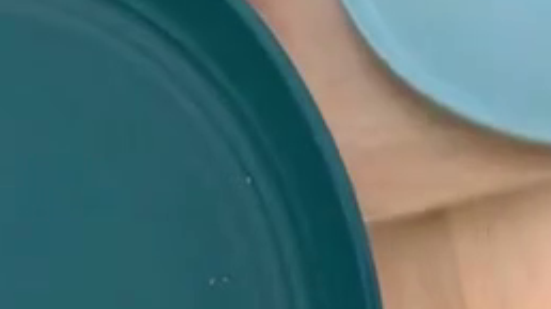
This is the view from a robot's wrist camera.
- Okay, the spot at (475, 290) versus the spot at (77, 254): which one's closer to the camera? Tell me briefly.
- The spot at (77, 254), it seems.
- Estimate how far from the lens the spot at (300, 192) is. Tell me briefly.
- It's roughly 12.3 centimeters from the lens.
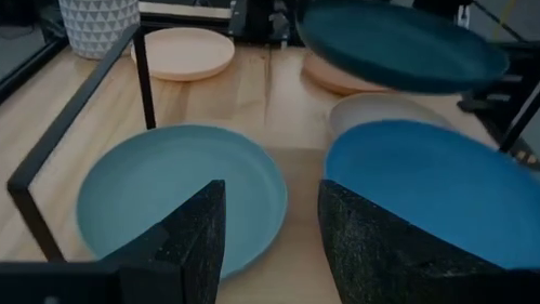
- Okay, the spot at (518, 213) versus the spot at (339, 266): which one's closer to the camera? Tell me briefly.
- The spot at (339, 266), it seems.
- Estimate how far from the lens the spot at (270, 246) is. Tell me briefly.
- It's roughly 29.6 centimeters from the lens.
